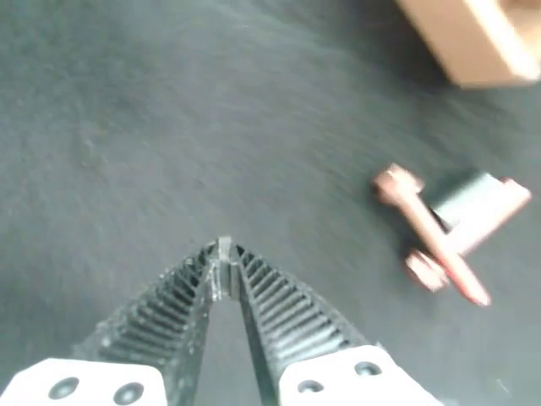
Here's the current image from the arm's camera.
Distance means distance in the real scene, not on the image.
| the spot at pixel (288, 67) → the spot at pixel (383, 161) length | 6.5 centimetres |
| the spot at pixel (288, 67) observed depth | 17.0 centimetres |
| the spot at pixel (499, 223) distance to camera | 20.5 centimetres |
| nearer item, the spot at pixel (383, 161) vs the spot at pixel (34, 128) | the spot at pixel (34, 128) |
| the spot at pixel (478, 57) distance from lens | 15.2 centimetres |
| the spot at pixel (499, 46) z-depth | 13.7 centimetres |
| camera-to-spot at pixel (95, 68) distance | 16.0 centimetres |
